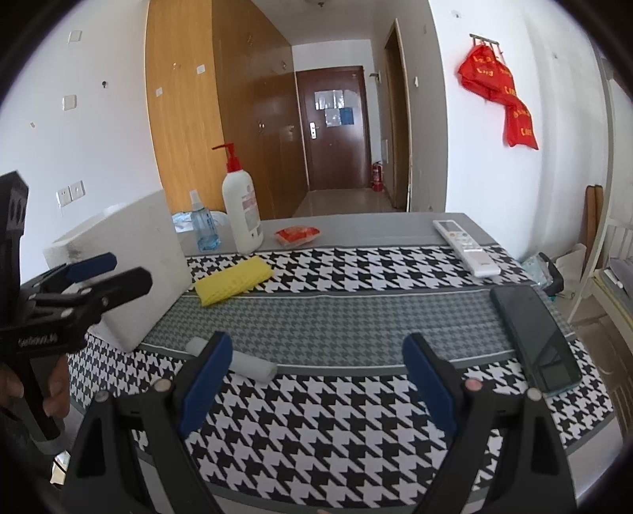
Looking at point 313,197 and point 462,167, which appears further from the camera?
point 313,197

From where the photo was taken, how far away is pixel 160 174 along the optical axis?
138.1 centimetres

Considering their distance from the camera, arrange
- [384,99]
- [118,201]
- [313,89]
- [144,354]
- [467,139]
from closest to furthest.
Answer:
[144,354]
[467,139]
[118,201]
[384,99]
[313,89]

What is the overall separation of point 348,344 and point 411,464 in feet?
0.43

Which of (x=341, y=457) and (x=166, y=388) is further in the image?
(x=341, y=457)

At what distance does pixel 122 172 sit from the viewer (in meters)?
1.03

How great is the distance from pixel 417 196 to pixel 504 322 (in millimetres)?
1762

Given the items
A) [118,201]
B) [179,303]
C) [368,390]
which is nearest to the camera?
[368,390]

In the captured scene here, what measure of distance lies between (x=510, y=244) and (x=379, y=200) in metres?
2.08

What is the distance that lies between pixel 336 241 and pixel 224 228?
0.978 ft

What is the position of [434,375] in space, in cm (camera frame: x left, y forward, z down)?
(-4.2, 7.2, 3.8)

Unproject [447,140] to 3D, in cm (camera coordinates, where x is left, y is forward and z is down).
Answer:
(-68.2, 100.8, -67.3)

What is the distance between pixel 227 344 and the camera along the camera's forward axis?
0.10 m

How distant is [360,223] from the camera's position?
1.605 feet

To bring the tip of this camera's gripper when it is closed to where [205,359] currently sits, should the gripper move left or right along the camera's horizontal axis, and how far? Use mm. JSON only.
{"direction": "left", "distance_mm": 45}

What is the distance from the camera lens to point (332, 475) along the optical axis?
0.400ft

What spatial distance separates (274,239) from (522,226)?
159.5 centimetres

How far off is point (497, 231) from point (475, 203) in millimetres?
272

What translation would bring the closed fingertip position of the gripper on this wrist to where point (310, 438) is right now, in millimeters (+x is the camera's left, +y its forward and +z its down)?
(6, 21, 91)

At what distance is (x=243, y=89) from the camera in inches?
54.65

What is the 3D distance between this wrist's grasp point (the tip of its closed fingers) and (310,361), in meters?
0.10

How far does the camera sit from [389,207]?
2.81 metres

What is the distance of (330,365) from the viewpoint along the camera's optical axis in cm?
21.0

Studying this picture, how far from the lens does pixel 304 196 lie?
348.8 cm

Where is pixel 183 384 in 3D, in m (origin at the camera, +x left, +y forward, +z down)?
(0.047, 0.069, 0.040)

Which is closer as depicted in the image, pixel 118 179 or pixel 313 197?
pixel 118 179

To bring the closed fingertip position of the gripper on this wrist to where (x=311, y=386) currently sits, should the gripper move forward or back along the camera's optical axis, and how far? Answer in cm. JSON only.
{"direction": "forward", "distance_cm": 6.3}
